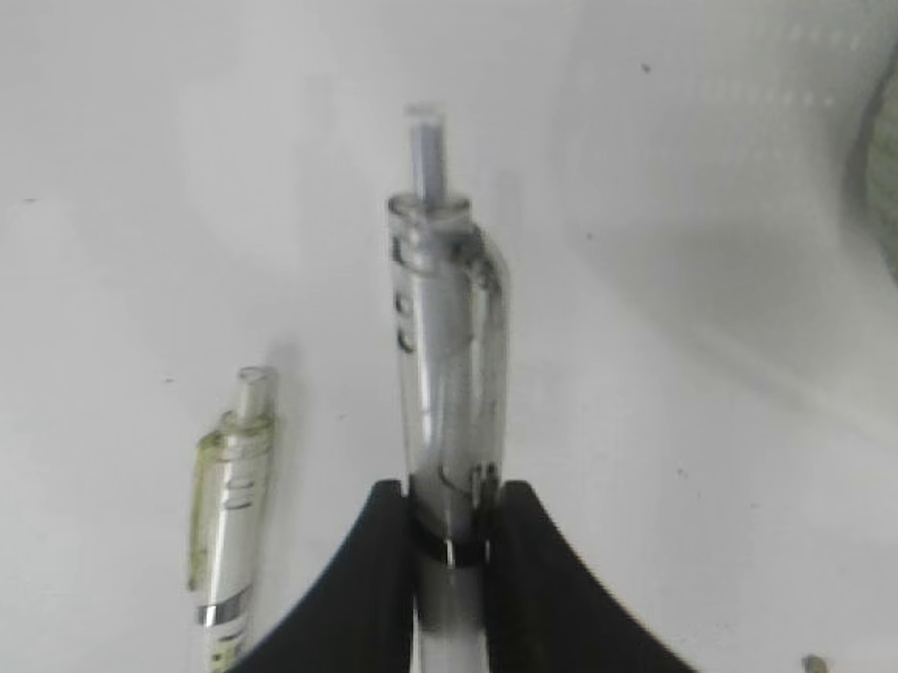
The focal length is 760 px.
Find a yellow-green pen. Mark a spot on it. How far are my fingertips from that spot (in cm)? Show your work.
Where the fingertips would meet: pixel (448, 503), depth ≈ 12.1 cm
Yellow-green pen: pixel (230, 498), depth ≈ 16.4 cm
Forward = object depth - fingertip depth = 16.4 - 12.1 = 4.3 cm
Right of the fingertips ≈ -4.7 cm
Down from the fingertips ≈ 0.8 cm
Straight-line distance = sqrt(forward^2 + right^2 + down^2) = sqrt(4.3^2 + (-4.7)^2 + 0.8^2) = 6.4 cm
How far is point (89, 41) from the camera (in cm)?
13.9
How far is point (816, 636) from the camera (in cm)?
18.1
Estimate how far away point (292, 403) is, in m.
0.17
